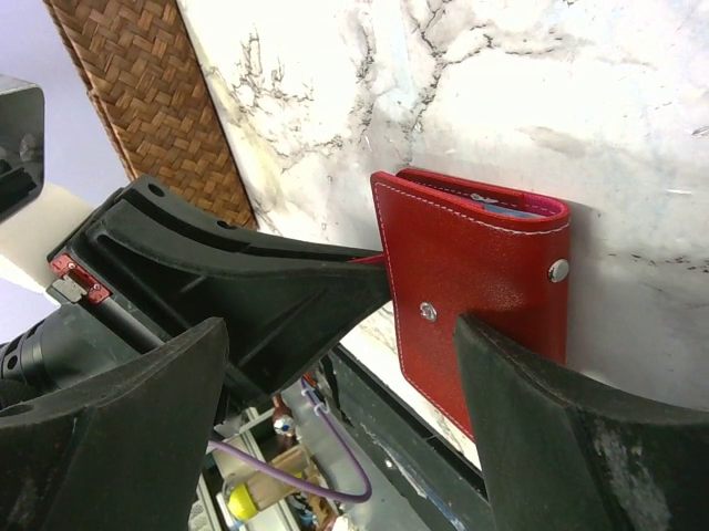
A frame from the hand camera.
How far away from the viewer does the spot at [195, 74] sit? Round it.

34 centimetres

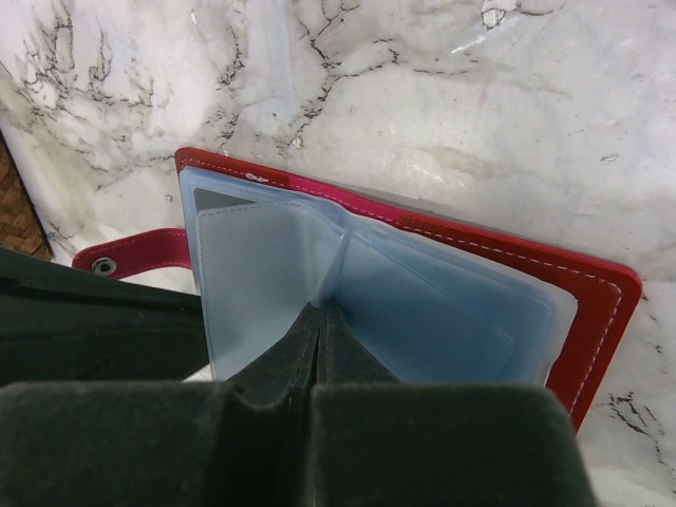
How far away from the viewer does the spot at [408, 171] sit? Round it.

11 centimetres

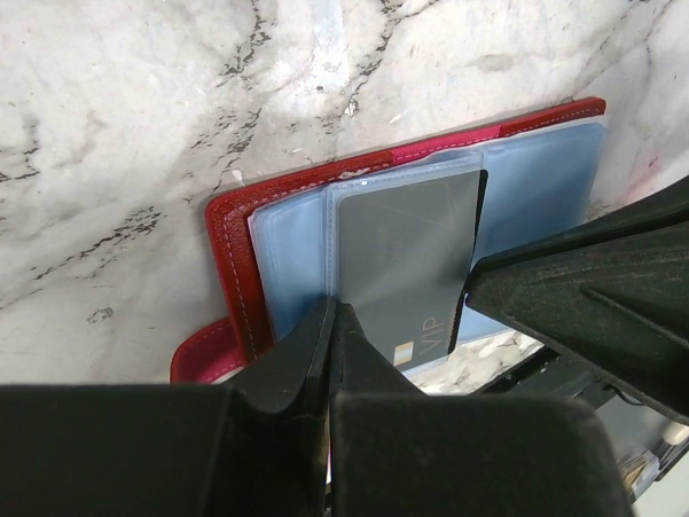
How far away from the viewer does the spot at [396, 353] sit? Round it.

18 centimetres

